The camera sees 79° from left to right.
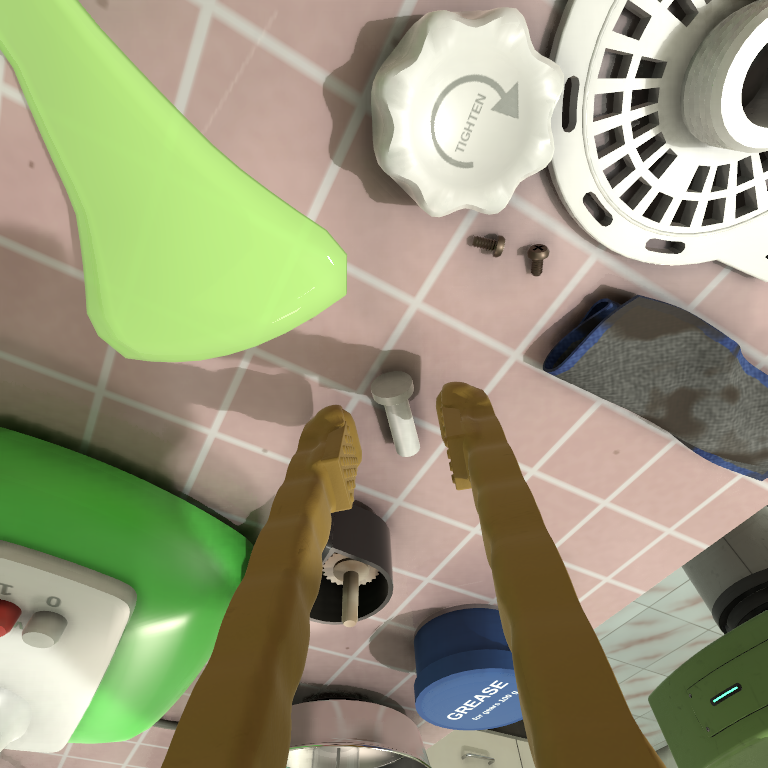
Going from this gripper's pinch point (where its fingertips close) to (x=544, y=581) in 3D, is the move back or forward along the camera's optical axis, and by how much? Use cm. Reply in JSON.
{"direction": "back", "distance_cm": 9.6}

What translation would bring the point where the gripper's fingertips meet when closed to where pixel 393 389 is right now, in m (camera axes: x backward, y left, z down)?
(-0.010, 0.002, -0.014)

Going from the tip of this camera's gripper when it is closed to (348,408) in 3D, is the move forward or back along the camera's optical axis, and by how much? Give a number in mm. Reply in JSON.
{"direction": "forward", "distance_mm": 30}

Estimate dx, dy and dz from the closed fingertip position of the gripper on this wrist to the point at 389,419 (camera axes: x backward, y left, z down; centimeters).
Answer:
(-2.1, 0.3, -0.2)

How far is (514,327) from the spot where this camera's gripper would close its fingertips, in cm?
6.1

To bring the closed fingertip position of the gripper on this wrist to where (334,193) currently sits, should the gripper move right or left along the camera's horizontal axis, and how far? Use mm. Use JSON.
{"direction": "left", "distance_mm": 22}

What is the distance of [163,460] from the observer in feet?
0.70

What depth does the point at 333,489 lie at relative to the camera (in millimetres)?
140

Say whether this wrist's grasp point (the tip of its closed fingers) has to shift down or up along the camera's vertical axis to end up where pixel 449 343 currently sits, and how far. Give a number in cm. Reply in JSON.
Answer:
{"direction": "up", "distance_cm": 3.3}

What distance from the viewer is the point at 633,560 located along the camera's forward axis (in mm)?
267

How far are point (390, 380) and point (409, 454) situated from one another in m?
0.04

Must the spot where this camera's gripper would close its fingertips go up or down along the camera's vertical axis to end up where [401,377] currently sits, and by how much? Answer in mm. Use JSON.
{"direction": "up", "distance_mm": 19}

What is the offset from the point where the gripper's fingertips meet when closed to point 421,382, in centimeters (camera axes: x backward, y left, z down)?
(-2.4, -1.1, -1.7)

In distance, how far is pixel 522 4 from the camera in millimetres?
129

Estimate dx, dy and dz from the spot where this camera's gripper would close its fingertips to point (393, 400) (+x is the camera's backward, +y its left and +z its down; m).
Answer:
(-0.008, 0.002, -0.010)

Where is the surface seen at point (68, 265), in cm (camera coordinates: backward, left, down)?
(-16.5, 11.2, -4.2)

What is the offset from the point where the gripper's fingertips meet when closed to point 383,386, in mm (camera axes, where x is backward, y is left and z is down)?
(-13, 5, -15)

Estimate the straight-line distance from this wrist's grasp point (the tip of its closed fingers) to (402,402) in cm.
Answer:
1.3
